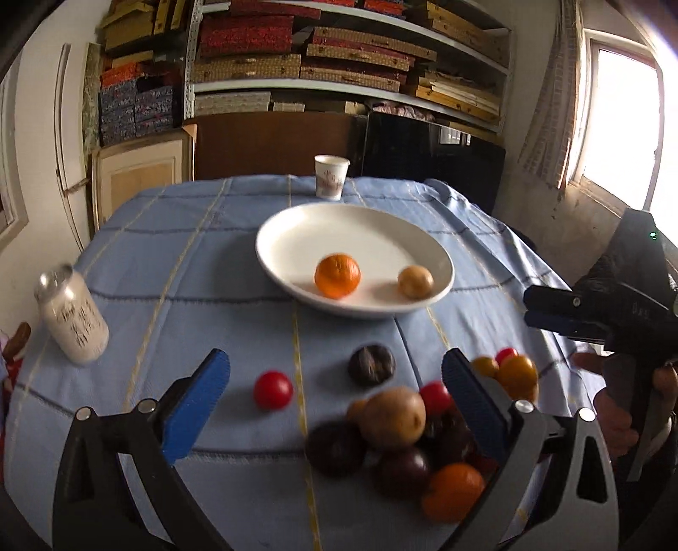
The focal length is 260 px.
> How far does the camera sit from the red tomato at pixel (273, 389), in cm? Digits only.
17.4
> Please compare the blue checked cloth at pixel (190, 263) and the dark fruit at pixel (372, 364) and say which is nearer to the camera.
dark fruit
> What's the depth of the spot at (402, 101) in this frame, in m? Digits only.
1.166
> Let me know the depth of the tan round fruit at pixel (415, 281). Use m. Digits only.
0.283
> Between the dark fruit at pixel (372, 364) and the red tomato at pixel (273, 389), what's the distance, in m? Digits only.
0.084
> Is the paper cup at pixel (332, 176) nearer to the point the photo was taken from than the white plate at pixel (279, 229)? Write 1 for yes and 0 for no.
0
